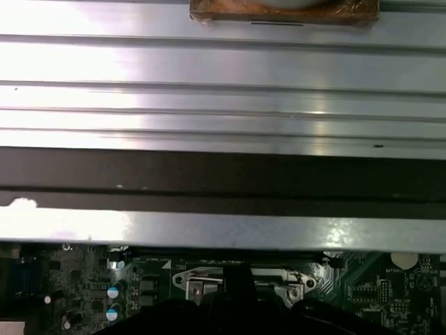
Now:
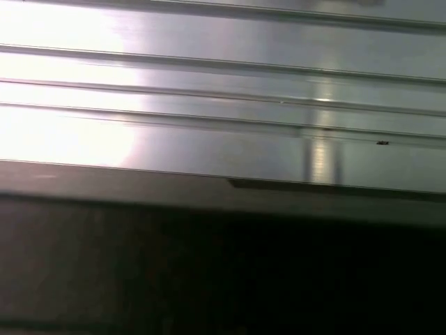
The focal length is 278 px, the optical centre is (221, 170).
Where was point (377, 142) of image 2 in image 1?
[373, 146]
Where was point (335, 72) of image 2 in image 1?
[334, 89]
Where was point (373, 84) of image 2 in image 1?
[366, 98]
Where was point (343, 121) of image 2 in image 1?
[344, 129]
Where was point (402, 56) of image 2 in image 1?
[388, 74]
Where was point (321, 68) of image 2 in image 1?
[322, 87]
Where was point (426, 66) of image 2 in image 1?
[408, 81]
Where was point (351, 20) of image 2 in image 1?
[344, 47]
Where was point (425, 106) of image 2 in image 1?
[410, 114]
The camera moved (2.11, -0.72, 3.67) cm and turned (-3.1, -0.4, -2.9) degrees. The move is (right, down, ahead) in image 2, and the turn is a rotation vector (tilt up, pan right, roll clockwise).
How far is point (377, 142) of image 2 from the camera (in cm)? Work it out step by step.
Same point in image 1: (373, 146)
Lens distortion: small
With the camera's turn undone = (373, 146) rotated by (3.1, 0.4, 2.9) degrees = (378, 139)
Disparity in y = 139 - 142 = -3 px, too small to triangulate
Depth by eye ≈ 20.5 cm
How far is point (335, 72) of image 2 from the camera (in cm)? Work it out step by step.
Same point in image 1: (334, 89)
Lens distortion: small
With the camera's turn undone = (334, 89) rotated by (3.1, 0.4, 2.9) degrees = (343, 78)
Disparity in x = 343 - 335 = 8 px, too small to triangulate
Depth by eye ≈ 19.4 cm
